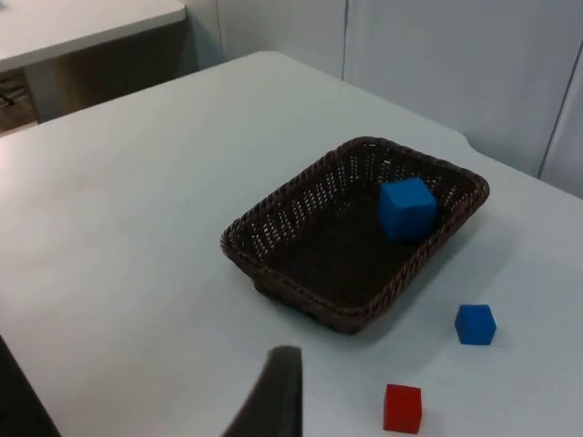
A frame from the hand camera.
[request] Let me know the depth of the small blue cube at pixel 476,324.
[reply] About 54.2 centimeters.
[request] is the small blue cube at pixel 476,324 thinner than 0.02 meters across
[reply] No
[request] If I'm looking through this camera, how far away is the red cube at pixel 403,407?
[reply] Approximately 47.3 centimeters.
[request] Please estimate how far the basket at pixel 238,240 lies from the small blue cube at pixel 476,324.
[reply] Roughly 25.4 centimeters.
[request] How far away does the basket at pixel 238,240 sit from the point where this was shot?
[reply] 59.0 centimeters from the camera.
